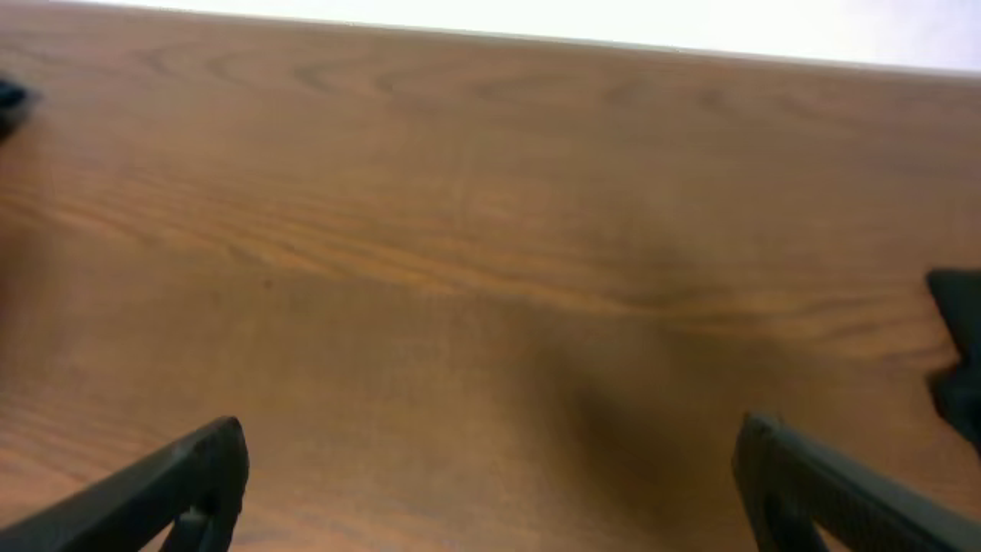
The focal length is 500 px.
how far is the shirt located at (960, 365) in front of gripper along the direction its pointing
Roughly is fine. Approx. 20 centimeters.
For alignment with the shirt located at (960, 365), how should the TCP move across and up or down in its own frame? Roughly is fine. 31 centimeters to the right, then 12 centimeters down.
